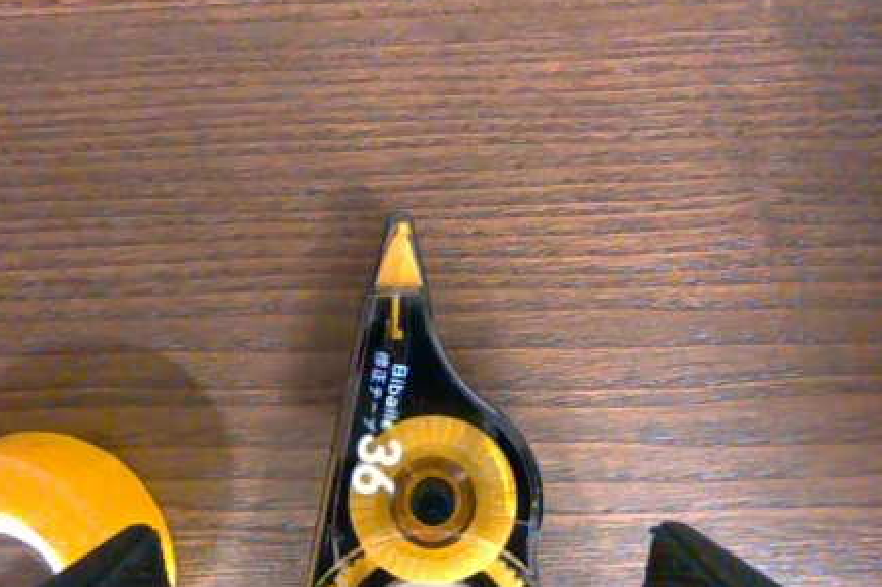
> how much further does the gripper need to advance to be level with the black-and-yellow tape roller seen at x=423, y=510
1.5 cm
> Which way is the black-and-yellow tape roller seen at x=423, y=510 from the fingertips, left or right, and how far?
right 0.3 cm
